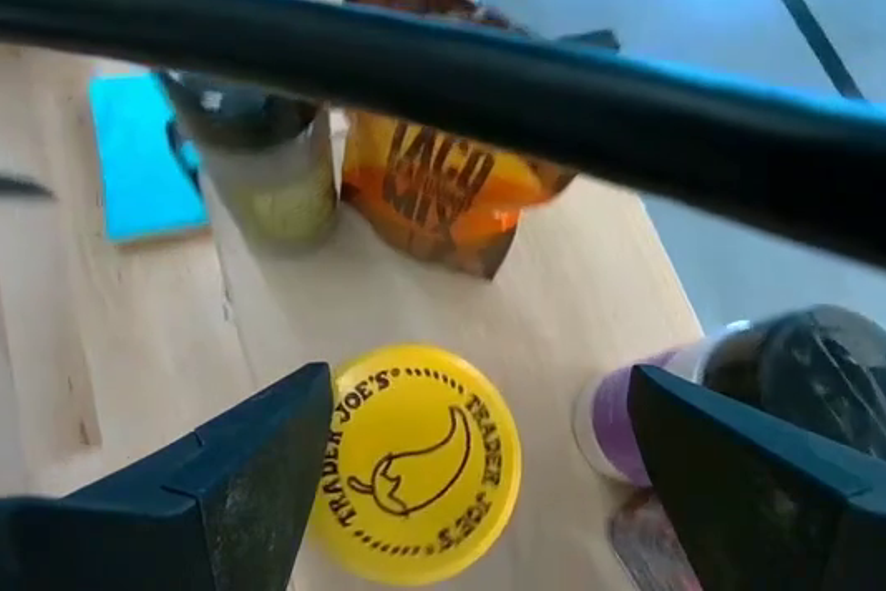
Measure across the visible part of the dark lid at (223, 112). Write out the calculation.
Real size ≈ 3.4 cm
Opposite edges: (170, 102), (304, 129)
Size in the image = √((304 − 170)² + (129 − 102)²) = 137 px
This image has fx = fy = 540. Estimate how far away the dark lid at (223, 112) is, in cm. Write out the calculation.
Depth = focal length × real size ÷ size in the image = 540 × 3.4 ÷ 137 = 13.4 cm
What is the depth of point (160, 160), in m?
0.373
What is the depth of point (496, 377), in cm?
22.4
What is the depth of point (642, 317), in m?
0.239
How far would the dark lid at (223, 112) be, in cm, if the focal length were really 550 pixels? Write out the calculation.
Depth = focal length × real size ÷ size in the image = 550 × 3.4 ÷ 137 = 13.6 cm
